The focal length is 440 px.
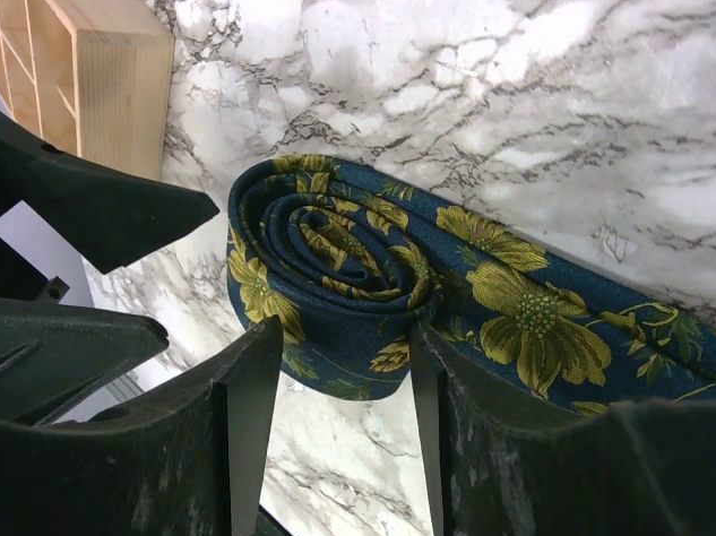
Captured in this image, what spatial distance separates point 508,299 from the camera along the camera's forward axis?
0.468 feet

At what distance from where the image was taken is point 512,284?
0.14 meters

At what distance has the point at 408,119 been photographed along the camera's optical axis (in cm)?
16.4

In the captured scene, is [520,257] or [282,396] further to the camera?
[282,396]

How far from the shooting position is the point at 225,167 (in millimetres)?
264

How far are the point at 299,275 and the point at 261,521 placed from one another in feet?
1.06

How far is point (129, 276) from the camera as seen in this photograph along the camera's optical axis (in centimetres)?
45.4

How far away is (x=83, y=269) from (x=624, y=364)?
67.4cm

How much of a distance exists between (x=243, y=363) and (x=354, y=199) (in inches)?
3.71

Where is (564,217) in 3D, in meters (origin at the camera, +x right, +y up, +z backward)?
(0.063, 0.015, -0.134)

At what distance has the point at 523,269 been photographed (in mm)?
142

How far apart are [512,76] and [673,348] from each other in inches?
3.54

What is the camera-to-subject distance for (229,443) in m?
0.09

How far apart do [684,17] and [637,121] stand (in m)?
0.02

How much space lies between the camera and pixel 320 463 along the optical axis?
282mm

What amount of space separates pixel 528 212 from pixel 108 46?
242 millimetres

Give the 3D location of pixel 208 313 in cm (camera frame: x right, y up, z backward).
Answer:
(-11.4, -3.5, -34.0)

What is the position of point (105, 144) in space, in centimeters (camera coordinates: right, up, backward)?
(-16.2, 8.0, -28.4)

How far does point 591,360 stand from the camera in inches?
4.99

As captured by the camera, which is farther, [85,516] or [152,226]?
[152,226]

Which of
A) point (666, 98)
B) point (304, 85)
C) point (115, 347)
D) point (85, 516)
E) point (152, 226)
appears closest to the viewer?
point (85, 516)

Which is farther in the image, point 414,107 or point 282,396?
point 282,396

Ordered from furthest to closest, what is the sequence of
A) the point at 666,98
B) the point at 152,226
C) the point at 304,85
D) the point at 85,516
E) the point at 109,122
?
the point at 109,122 > the point at 152,226 > the point at 304,85 > the point at 666,98 > the point at 85,516
